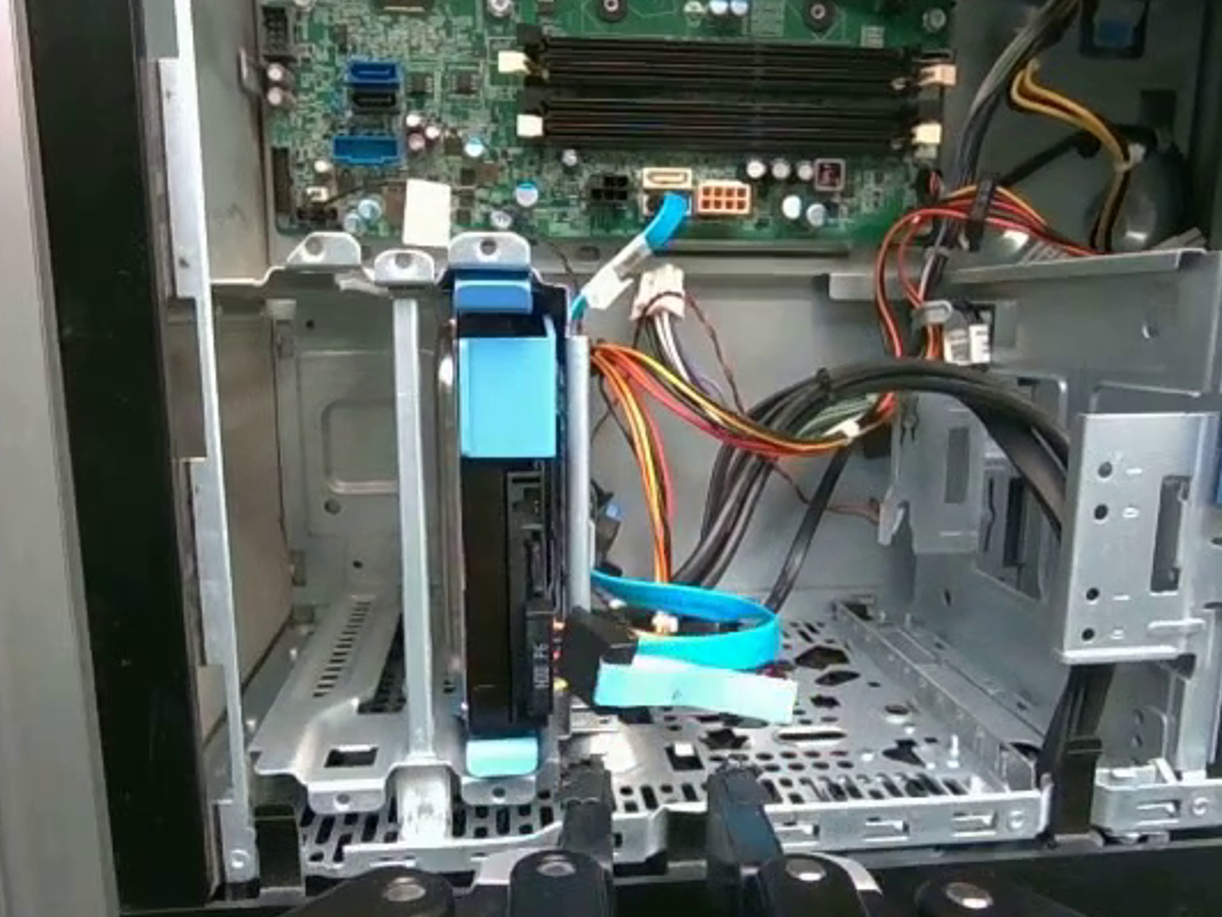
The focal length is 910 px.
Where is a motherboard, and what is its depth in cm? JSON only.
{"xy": [561, 70], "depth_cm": 31.6}
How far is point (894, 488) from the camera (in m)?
0.317
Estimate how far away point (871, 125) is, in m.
0.331
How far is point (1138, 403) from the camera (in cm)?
23.8
